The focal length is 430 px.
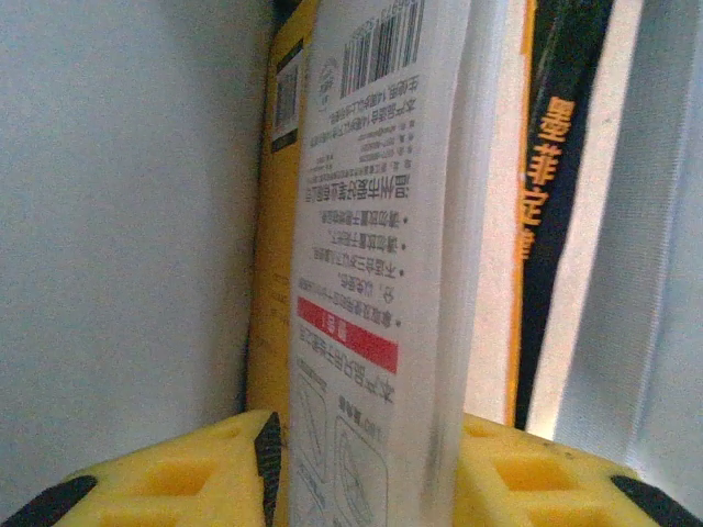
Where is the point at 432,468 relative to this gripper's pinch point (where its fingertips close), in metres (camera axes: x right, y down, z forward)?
(0.012, -0.003, -0.025)

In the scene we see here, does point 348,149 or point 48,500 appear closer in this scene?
point 48,500

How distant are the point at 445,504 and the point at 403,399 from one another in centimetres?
1.8

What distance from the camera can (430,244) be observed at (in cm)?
6.7

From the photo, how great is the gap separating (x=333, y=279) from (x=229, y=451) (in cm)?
3.5

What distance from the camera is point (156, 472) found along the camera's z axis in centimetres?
6.9

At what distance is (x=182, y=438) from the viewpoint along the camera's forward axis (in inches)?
3.01

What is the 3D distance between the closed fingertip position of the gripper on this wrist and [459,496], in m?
0.030

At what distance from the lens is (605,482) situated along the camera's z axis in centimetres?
6.1

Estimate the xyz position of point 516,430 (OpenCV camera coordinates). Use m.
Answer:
(0.030, 0.029, 0.077)

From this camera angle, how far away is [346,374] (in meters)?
0.082

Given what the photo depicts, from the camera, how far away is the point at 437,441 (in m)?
0.068

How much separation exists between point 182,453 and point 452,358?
47mm

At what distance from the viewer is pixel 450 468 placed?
6.9cm

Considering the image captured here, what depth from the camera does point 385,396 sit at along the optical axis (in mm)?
74

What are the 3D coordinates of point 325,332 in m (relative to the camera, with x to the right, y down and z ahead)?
(-0.005, 0.013, 0.086)

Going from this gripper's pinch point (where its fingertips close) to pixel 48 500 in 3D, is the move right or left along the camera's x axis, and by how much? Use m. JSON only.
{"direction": "left", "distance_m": 0.042}

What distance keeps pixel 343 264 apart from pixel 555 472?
0.049 meters

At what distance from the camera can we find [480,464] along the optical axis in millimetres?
67

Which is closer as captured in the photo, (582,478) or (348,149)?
(582,478)

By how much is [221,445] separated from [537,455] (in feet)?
0.174

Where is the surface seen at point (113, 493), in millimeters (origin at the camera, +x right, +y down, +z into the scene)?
(-34, 32, 60)

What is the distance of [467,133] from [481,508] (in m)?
0.054
